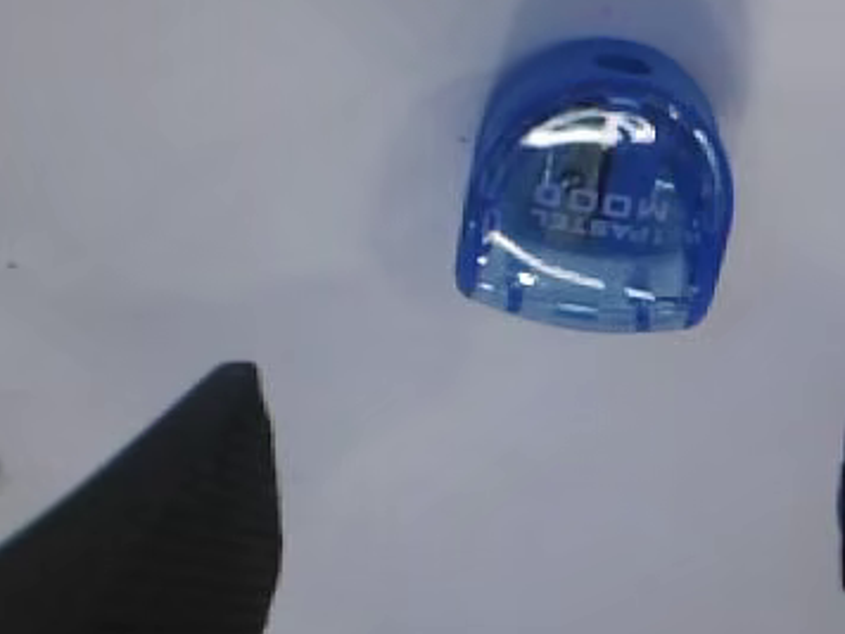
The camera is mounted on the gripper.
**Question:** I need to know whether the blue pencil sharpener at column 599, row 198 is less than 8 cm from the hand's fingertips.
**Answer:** Yes

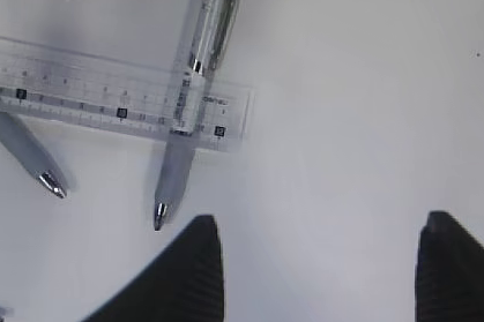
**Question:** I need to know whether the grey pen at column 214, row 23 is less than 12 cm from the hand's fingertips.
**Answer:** No

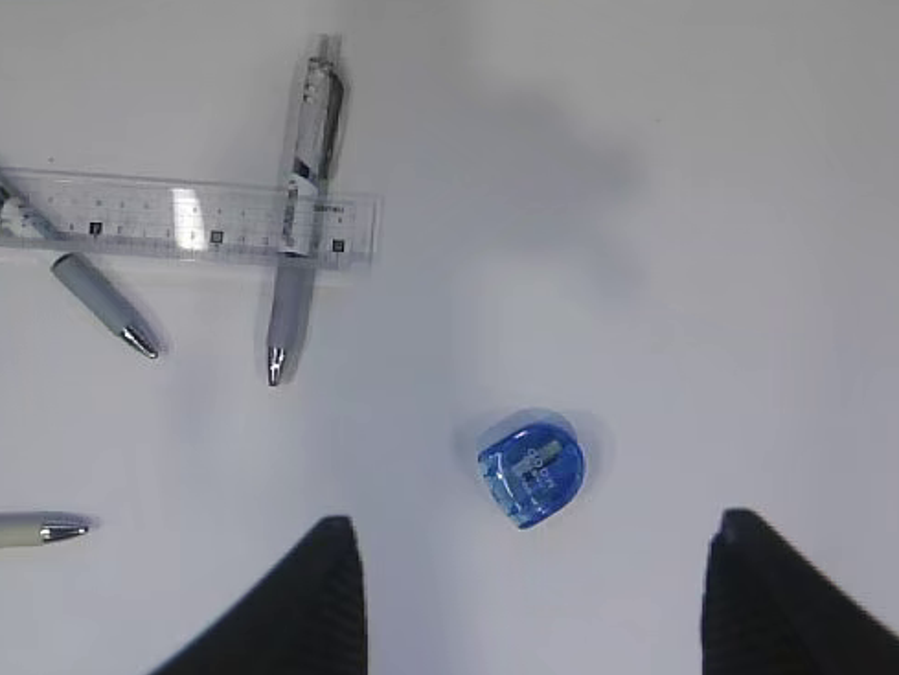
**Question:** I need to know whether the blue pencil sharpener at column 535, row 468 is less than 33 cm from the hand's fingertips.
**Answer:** Yes

